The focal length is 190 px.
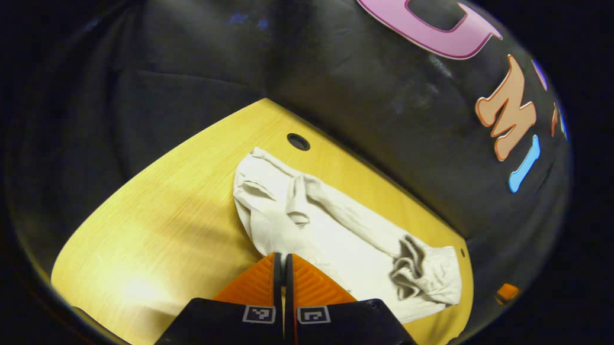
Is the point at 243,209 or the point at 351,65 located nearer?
the point at 243,209

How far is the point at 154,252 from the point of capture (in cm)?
10.6

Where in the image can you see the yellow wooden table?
(157, 230)

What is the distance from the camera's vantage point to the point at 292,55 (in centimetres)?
29.6

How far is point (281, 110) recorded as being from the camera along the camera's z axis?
0.39m

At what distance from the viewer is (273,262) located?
116 mm

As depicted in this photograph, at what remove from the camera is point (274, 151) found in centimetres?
29.0

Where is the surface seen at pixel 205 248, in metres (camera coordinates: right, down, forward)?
(-0.088, 0.077, 0.138)

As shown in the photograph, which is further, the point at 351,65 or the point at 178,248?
the point at 351,65

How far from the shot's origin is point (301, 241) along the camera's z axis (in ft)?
0.52

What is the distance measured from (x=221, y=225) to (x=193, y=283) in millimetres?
71

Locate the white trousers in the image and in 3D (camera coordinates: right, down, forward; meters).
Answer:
(322, 224), at (0.020, 0.072, 0.223)

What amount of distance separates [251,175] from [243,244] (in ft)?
0.29

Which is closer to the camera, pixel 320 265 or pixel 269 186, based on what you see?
pixel 320 265

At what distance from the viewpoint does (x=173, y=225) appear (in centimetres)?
13.4

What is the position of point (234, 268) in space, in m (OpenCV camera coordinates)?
(-0.062, 0.097, 0.139)

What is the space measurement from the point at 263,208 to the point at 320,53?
0.31 metres

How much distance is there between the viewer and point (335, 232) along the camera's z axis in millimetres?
223

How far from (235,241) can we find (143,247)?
0.293 ft
